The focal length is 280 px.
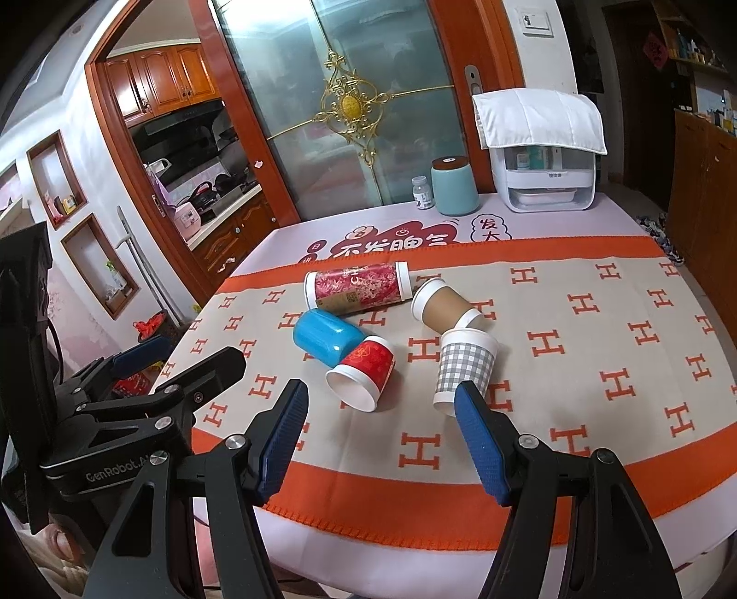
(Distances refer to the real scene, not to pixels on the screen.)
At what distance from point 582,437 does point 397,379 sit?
255 mm

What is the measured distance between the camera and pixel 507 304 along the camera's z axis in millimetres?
416

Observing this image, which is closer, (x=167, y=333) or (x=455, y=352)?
(x=455, y=352)

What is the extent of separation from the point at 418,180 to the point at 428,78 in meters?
0.321

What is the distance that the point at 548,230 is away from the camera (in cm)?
53.0

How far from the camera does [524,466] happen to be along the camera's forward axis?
71mm

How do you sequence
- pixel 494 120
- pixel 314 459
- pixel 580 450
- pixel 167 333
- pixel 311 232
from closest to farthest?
pixel 580 450 → pixel 314 459 → pixel 494 120 → pixel 311 232 → pixel 167 333

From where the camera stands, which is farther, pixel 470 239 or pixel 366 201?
pixel 366 201

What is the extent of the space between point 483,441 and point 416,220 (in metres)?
0.688

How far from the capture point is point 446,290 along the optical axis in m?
0.380

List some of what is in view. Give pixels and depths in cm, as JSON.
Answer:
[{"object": "blue cup", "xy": [325, 337], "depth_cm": 39.6}, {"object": "red paper cup", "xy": [363, 372], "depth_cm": 32.5}, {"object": "brown-sleeved cup", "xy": [446, 308], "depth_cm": 36.8}, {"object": "tall red patterned tumbler", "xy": [357, 288], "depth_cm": 45.0}, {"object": "grey checked cup", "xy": [464, 370], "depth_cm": 29.0}]

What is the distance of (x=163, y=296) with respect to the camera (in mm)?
1361

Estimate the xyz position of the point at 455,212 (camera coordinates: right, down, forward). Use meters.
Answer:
(0.186, -0.261, 0.662)

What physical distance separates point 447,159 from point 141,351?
706 mm

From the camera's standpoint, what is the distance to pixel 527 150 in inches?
19.99

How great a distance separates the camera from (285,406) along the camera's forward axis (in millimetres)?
101

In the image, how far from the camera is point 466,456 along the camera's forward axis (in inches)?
10.89

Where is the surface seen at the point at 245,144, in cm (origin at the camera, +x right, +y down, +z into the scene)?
(-45.9, -57.9, 74.5)
